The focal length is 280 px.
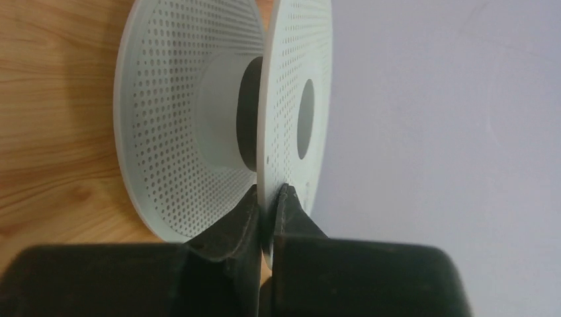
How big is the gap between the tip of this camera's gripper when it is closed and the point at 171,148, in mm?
59

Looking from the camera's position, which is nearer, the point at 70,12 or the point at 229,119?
the point at 70,12

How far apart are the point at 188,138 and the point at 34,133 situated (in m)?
0.072

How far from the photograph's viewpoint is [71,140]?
4.96 inches

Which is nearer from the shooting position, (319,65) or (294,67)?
(294,67)

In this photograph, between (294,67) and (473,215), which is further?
(473,215)

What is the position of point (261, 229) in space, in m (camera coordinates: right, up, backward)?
(-0.006, -0.027, -0.107)

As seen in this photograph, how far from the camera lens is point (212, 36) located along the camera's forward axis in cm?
17.0

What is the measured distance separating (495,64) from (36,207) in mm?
439

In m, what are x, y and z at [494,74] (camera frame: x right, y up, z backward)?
(0.260, 0.099, -0.336)

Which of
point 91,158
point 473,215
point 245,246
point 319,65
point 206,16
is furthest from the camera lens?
point 473,215

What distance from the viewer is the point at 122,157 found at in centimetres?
13.0

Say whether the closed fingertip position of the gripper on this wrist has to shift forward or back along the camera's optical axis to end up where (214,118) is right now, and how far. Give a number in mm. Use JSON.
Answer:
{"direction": "forward", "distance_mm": 24}

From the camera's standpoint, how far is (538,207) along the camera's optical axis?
35.0 centimetres

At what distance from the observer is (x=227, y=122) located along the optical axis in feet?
0.564

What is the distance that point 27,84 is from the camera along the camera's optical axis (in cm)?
10.9

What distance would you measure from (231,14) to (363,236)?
0.388 meters

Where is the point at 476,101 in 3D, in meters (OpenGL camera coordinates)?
(0.248, 0.069, -0.350)

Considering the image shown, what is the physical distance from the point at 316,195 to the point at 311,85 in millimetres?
311

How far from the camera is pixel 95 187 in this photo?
5.44 inches

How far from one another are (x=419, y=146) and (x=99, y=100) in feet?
1.242

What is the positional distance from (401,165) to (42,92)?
40.0 centimetres

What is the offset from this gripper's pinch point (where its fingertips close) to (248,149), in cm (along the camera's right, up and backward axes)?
(-1.2, 2.2, -2.5)

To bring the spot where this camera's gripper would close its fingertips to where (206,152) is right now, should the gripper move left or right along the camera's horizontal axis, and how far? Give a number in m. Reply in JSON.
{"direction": "left", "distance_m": 0.040}

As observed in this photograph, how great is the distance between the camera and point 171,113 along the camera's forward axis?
0.502 feet

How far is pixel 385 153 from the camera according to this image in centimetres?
41.0

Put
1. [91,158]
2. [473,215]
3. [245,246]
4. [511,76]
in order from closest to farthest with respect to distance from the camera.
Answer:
[245,246], [91,158], [511,76], [473,215]
